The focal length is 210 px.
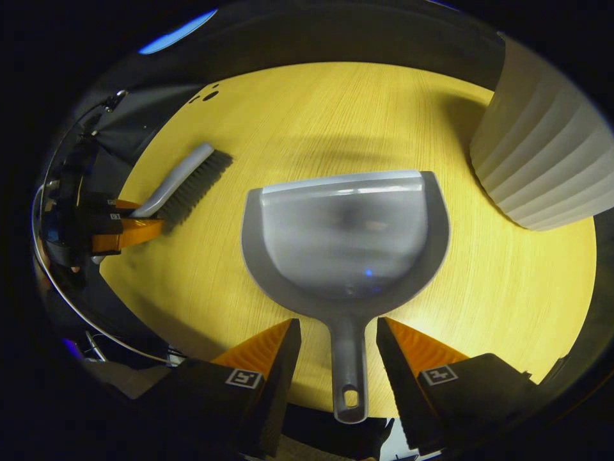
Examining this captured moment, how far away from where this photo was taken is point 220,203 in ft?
0.819

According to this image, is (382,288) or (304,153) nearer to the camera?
(382,288)

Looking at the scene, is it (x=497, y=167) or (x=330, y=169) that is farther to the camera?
(x=330, y=169)

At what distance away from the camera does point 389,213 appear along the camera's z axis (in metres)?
0.184

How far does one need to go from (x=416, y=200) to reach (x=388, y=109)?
0.568ft

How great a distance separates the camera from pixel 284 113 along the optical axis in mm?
274

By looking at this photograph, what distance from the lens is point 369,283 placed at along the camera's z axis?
0.174 meters

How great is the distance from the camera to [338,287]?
18.0 cm

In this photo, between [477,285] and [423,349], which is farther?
[477,285]

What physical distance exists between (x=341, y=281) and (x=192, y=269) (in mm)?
190

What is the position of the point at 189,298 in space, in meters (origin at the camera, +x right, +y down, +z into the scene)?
(-0.158, 0.098, 0.225)

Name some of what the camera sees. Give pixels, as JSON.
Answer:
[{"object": "garbage bin", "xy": [552, 163]}]

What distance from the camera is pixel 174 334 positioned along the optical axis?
0.720 ft

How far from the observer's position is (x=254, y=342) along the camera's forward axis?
0.355 feet

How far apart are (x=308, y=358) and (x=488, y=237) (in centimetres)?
23.8

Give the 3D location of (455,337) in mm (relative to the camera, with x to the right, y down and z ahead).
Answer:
(143, 122, 136)

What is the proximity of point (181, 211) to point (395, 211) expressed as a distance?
0.268 metres

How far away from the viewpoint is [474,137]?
0.519 ft
